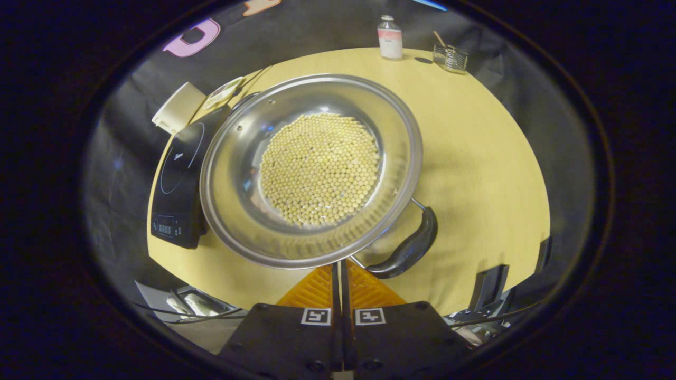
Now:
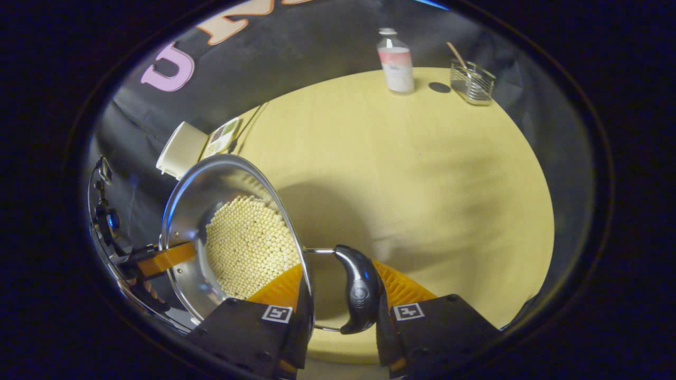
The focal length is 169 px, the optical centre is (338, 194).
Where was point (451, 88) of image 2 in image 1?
[433, 62]
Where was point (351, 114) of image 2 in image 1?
[350, 69]
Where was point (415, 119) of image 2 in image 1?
[403, 74]
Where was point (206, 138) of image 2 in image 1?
[205, 95]
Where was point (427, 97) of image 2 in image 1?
[413, 65]
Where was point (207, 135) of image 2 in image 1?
[205, 94]
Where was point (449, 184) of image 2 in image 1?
[433, 109]
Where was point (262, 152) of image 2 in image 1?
hidden
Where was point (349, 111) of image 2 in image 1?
[349, 68]
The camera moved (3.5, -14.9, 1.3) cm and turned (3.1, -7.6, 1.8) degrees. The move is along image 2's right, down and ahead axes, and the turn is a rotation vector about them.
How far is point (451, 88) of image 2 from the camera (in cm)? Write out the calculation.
Same point in image 1: (433, 62)
Lens distortion: too large to triangulate
Depth by eye: about 26.0 cm
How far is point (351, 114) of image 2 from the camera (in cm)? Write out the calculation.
Same point in image 1: (350, 69)
Lens distortion: too large to triangulate
Depth by eye: about 31.3 cm
